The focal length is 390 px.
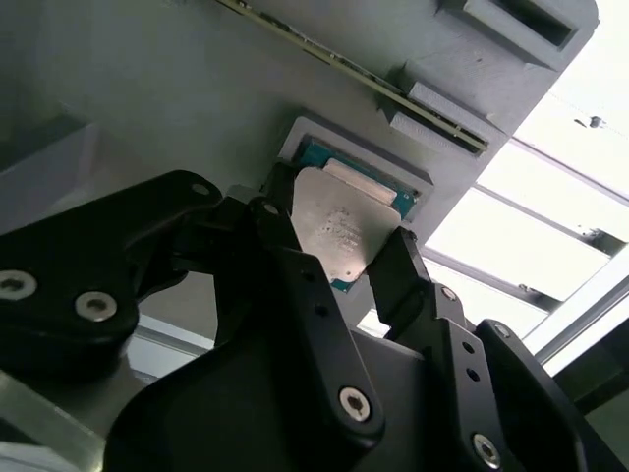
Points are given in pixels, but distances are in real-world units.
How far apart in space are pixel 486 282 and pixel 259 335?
0.15 metres

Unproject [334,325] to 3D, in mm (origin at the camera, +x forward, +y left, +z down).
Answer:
(76, -4, 18)

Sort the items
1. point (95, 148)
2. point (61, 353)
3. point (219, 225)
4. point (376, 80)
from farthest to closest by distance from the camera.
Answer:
point (95, 148) → point (376, 80) → point (219, 225) → point (61, 353)

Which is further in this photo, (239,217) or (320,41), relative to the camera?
(320,41)

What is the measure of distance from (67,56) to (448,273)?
181 millimetres

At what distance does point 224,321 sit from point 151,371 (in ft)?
0.55

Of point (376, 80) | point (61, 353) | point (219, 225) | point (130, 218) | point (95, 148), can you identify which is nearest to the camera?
point (61, 353)

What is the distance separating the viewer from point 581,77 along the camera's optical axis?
140mm

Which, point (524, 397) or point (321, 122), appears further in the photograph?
point (321, 122)

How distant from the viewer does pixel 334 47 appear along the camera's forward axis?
0.13 m

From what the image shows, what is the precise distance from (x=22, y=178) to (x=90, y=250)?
7.4 centimetres

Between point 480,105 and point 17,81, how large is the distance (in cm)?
17.0

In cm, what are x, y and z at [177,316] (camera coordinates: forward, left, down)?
(20.2, 7.1, 4.3)

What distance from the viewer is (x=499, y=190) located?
16.4cm

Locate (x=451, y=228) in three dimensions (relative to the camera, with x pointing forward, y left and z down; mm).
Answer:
(174, -62, -2)

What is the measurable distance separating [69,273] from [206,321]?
14.6 centimetres

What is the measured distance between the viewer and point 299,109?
14.3 cm

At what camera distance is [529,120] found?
0.487 feet

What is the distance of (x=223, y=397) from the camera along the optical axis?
0.06m

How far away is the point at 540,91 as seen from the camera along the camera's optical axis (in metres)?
0.14

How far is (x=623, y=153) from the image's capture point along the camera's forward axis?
155 mm

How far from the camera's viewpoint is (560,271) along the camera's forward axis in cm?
18.5

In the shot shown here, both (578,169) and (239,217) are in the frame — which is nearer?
(239,217)
